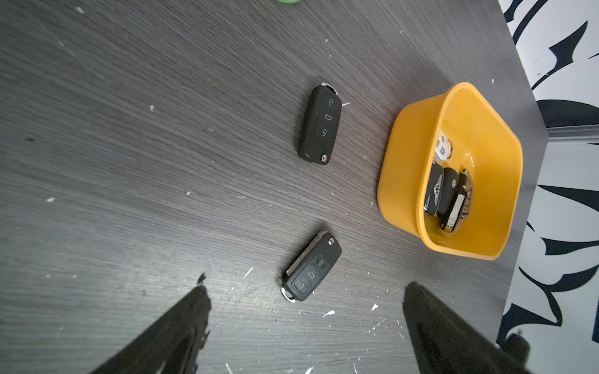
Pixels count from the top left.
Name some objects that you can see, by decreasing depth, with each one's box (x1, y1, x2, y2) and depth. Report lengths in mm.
1. black car key: [458, 168, 473, 218]; 329 mm
2. yellow plastic container: [378, 83, 523, 260]; 310 mm
3. black car key: [441, 187, 468, 233]; 303 mm
4. black car key: [436, 167, 459, 217]; 296 mm
5. black car key: [423, 162, 444, 215]; 269 mm
6. black car key: [281, 231, 342, 302]; 193 mm
7. black car key: [298, 83, 342, 165]; 187 mm

